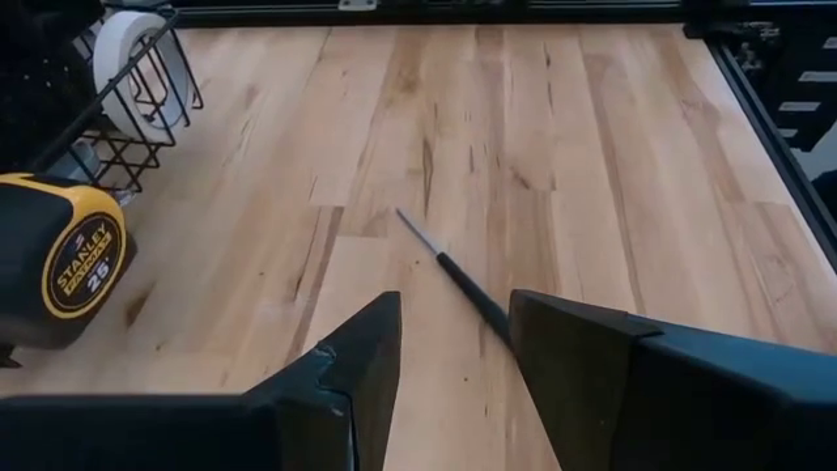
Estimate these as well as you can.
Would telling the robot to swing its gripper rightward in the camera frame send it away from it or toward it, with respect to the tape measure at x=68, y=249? away from it
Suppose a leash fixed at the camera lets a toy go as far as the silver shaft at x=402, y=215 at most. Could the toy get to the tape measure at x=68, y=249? yes
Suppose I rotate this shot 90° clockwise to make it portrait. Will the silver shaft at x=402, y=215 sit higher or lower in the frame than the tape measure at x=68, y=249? lower
